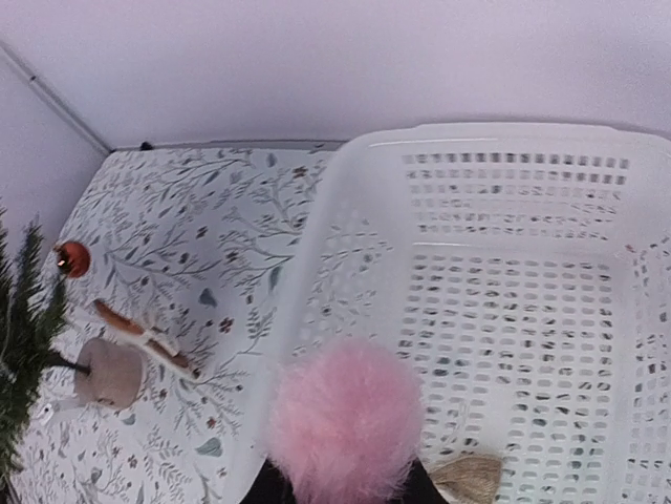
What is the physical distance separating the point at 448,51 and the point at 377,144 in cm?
12.0

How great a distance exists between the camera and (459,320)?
26.3 centimetres

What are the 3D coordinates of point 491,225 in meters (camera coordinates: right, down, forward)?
(0.120, -0.019, 0.261)

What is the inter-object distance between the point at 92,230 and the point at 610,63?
785 mm

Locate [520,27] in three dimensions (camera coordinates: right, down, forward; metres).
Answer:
(0.142, -0.172, 0.215)

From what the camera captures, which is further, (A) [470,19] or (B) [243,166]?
(B) [243,166]

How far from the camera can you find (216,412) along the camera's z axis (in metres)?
0.304

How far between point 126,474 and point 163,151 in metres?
0.531

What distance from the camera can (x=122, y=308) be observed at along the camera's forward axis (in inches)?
16.86

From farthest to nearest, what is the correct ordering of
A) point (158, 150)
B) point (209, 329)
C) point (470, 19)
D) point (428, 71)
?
point (158, 150), point (209, 329), point (428, 71), point (470, 19)

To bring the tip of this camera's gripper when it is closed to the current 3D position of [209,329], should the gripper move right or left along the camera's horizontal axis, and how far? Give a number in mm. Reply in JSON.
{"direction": "left", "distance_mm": 136}

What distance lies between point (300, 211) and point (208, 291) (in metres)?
0.136

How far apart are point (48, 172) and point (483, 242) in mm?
901

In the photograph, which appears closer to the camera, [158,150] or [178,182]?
[178,182]

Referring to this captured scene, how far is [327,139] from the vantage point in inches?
17.55

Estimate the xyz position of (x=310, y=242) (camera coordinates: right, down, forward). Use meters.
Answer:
(-0.017, -0.005, 0.224)

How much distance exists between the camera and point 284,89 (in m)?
0.392

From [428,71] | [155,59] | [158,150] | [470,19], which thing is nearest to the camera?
[470,19]

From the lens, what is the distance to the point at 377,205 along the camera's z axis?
266 mm

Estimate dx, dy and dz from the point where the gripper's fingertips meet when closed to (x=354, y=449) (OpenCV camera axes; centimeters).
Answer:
(0.2, -1.5, -3.3)

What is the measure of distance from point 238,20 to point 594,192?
1.187 feet

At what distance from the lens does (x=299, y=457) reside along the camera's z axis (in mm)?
61

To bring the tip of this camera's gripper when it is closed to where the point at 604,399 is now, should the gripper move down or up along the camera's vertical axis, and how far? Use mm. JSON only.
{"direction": "down", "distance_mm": 54}

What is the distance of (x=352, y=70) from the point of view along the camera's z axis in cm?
32.8

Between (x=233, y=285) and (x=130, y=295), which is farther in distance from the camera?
(x=130, y=295)

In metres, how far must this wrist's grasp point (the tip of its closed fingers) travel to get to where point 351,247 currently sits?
0.172

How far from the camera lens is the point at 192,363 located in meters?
0.342
